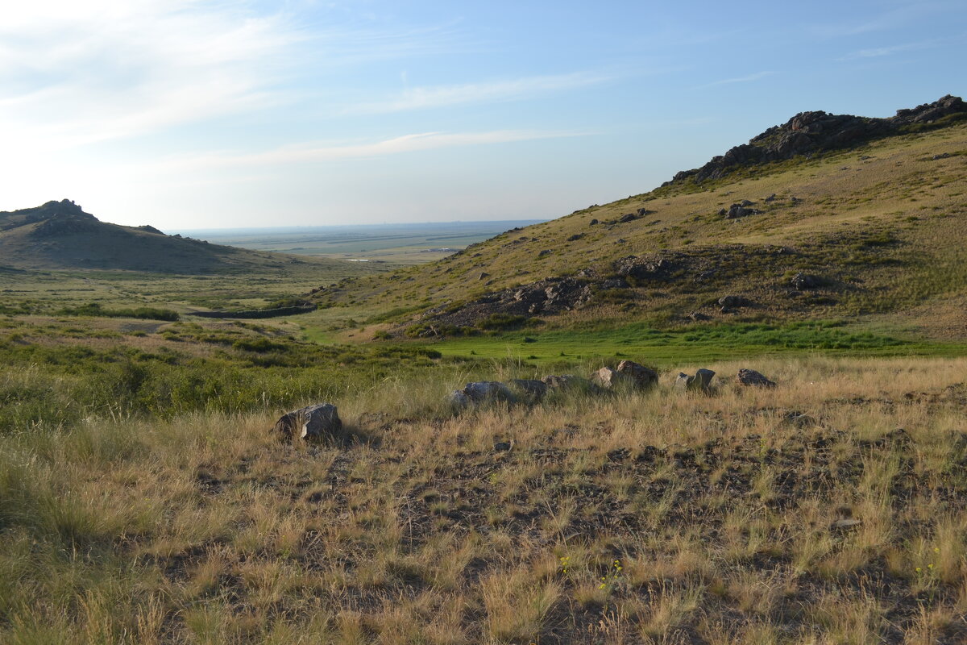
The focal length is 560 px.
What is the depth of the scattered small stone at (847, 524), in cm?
584.6
